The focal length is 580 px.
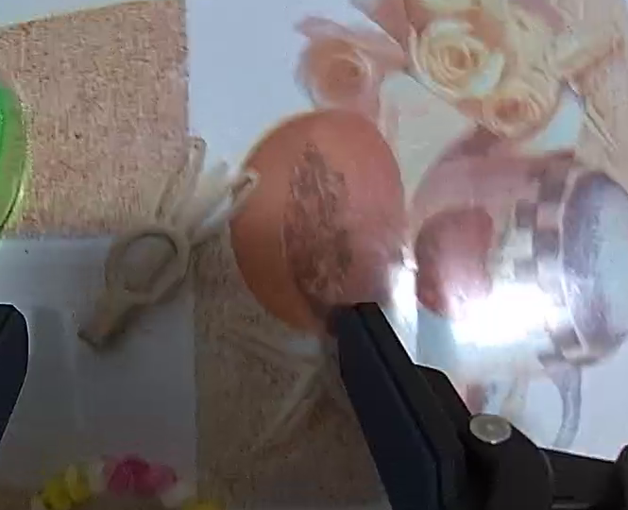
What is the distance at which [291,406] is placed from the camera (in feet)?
0.433

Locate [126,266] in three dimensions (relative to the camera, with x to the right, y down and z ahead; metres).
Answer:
(-0.045, 0.003, 0.136)

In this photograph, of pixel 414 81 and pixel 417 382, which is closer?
pixel 417 382

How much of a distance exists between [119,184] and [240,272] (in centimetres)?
3.8

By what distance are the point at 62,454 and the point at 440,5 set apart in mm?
151

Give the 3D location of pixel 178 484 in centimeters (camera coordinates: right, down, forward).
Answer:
(-2.9, 5.4, 12.6)

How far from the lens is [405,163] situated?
138 mm

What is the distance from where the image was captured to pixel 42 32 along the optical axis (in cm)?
14.4

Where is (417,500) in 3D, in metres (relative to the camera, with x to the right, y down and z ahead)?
(0.017, 0.036, 0.080)

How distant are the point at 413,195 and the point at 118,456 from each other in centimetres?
9.3

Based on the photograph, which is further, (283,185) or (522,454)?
(283,185)

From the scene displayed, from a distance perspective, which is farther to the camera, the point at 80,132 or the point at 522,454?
the point at 80,132

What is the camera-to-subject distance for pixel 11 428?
131 millimetres

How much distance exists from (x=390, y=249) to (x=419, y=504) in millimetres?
68

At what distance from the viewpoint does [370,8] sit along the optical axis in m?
0.143

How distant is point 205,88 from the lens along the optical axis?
0.463 ft

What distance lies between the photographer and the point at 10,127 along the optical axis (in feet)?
0.429

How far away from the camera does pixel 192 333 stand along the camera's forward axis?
134mm

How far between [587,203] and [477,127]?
35mm

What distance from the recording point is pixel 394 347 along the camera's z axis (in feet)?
0.332

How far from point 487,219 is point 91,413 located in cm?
10.6
